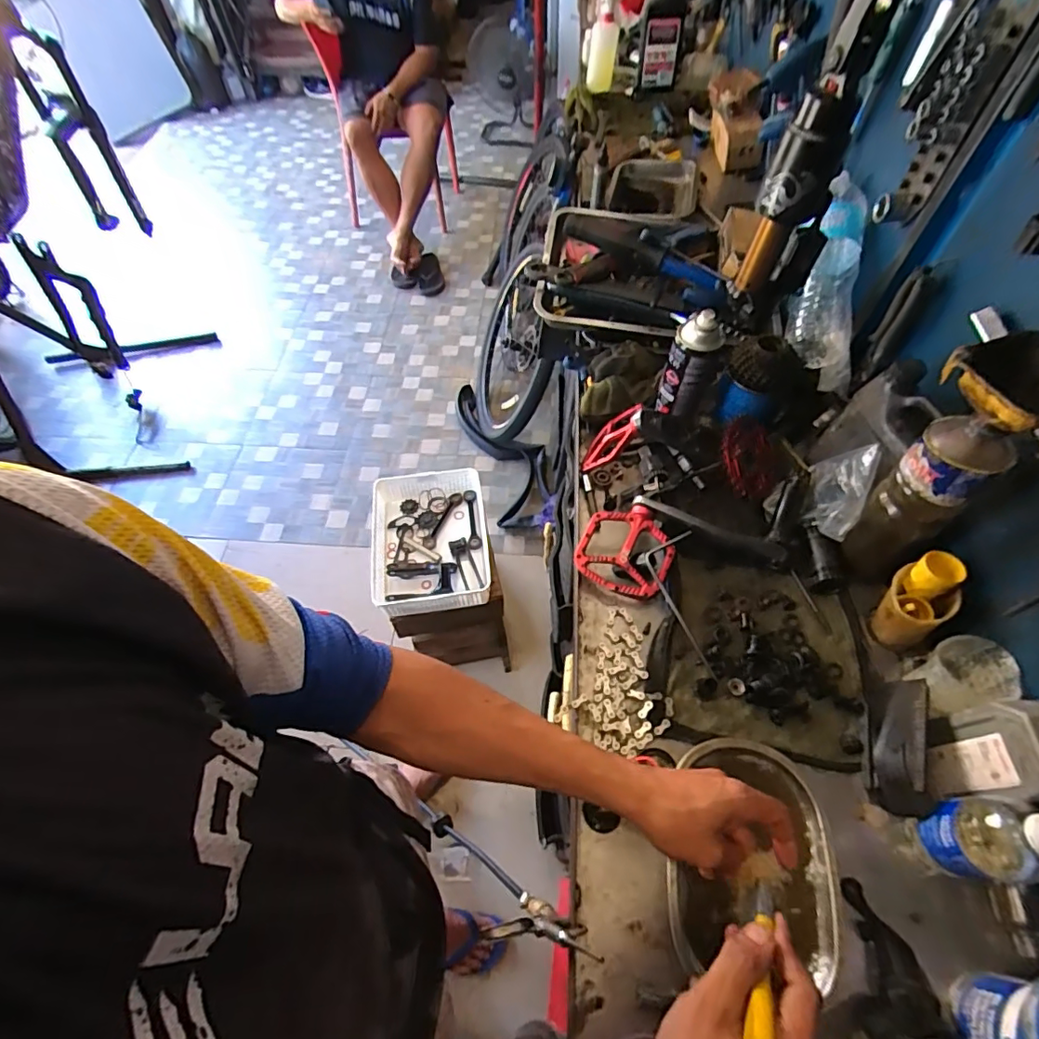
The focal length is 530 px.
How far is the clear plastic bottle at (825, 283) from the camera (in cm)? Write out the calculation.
Opposite edges: (844, 171), (820, 392)
Physical size ≈ 34.0 cm
Apparent size = √((844 - 820)² + (392 - 171)²) = 222 px
Depth = focal length × physical size / apparent size = 530 × 34.0 / 222 = 81.2 cm
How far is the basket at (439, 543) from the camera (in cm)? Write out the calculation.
Opposite edges: (431, 471), (431, 613)
Physical size ≈ 32.5 cm
Apparent size = 613 - 471 = 142 px
Depth = focal length × physical size / apparent size = 530 × 32.5 / 142 = 121.3 cm
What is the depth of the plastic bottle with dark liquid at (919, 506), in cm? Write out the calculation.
Opposite edges: (844, 559), (993, 425)
Physical size ≈ 21.5 cm
Apparent size = √((993 - 844)² + (559 - 425)²) = 200 px
Depth = focal length × physical size / apparent size = 530 × 21.5 / 200 = 57.0 cm
